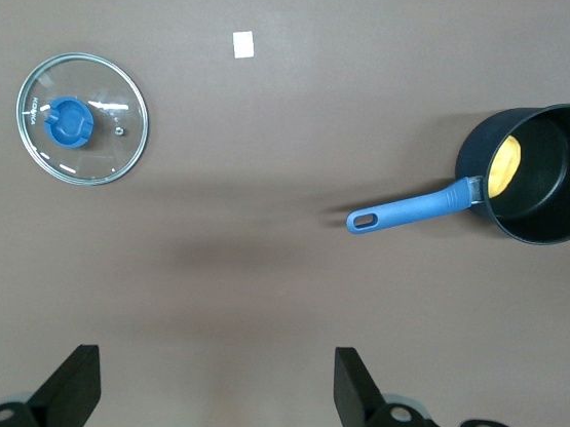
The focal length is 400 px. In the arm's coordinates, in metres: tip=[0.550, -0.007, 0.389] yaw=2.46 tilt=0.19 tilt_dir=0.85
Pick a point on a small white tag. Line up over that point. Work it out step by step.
Small white tag: pixel (242, 39)
Where the gripper would land: (238, 170)
Offset right in the image ≈ 0.011 m
Offset up in the image ≈ 0.167 m
Image right, in the arm's axes = (cos(yaw), sin(yaw)) = (cos(2.46), sin(2.46)) = (-0.777, 0.630)
Image up, in the arm's axes = (-sin(yaw), cos(yaw)) = (-0.630, -0.777)
Move = offset right × image right + offset up × image up = 0.011 × (-0.777, 0.630) + 0.167 × (-0.630, -0.777) = (-0.114, -0.123) m
Goal = tip + move = (0.550, -0.007) + (-0.114, -0.123) = (0.436, -0.130) m
Length of the move = √((-0.114)² + (-0.123)²) = 0.168 m
Lined up before the move (within 0.02 m)? 0.168 ≥ 0.02, so no
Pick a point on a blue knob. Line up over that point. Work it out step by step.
Blue knob: pixel (69, 124)
Where the gripper would land: (238, 170)
Offset right in the image ≈ -0.204 m
Offset up in the image ≈ 0.070 m
Image right, in the arm's axes = (cos(yaw), sin(yaw)) = (cos(2.46), sin(2.46)) = (-0.777, 0.630)
Image up, in the arm's axes = (-sin(yaw), cos(yaw)) = (-0.630, -0.777)
Move = offset right × image right + offset up × image up = -0.204 × (-0.777, 0.630) + 0.070 × (-0.630, -0.777) = (0.114, -0.183) m
Goal = tip + move = (0.550, -0.007) + (0.114, -0.183) = (0.664, -0.190) m
Length of the move = √(0.114² + (-0.183)²) = 0.216 m
Lined up before the move (within 0.02 m)? 0.216 ≥ 0.02, so no
